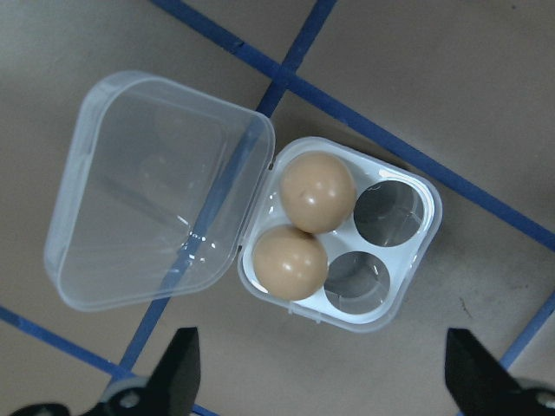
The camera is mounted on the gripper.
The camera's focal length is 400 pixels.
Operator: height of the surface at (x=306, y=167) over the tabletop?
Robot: Around 1.9 inches
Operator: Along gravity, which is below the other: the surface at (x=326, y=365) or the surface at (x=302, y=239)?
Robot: The surface at (x=326, y=365)
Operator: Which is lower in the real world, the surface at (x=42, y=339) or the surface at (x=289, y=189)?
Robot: The surface at (x=42, y=339)
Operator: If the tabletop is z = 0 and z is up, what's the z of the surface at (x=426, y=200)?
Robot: Around 1.2 inches
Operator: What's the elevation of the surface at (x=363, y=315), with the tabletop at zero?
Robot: Around 1.1 inches
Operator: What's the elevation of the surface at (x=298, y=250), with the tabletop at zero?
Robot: Around 2.1 inches
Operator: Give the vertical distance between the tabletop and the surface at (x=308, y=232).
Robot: Around 1.9 inches
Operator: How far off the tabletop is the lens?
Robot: Around 10.1 inches
